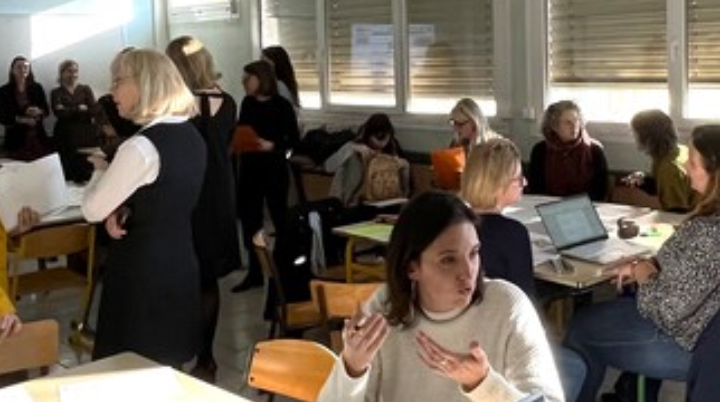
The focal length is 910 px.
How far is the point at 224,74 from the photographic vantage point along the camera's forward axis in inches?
370

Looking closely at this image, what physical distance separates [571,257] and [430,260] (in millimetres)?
1887

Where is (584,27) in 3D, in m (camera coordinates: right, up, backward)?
(1.51, 1.17, -6.18)

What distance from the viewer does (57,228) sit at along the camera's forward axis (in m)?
4.44

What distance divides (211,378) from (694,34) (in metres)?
3.57

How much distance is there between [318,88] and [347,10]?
810 millimetres

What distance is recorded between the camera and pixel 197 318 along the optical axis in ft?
9.92

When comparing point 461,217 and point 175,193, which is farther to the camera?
point 175,193

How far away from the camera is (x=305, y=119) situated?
8.54 metres

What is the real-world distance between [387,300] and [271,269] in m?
1.99

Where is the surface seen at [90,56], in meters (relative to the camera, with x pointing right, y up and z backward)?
(-2.95, 1.58, -9.77)

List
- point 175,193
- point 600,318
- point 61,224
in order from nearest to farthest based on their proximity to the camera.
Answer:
1. point 175,193
2. point 600,318
3. point 61,224

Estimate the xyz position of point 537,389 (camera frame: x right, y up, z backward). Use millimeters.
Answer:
(370, -395, -1928)

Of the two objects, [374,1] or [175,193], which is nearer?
[175,193]

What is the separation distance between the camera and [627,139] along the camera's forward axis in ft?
19.5

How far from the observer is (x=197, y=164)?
2.91 meters

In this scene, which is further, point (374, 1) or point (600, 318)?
point (374, 1)

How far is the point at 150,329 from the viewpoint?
2891 millimetres

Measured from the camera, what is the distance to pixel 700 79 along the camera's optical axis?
563cm

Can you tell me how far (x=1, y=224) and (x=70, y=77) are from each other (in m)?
6.40

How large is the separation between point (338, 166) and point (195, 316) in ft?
9.72

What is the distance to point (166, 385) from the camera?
2287 mm

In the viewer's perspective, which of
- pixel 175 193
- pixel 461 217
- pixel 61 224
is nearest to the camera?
pixel 461 217
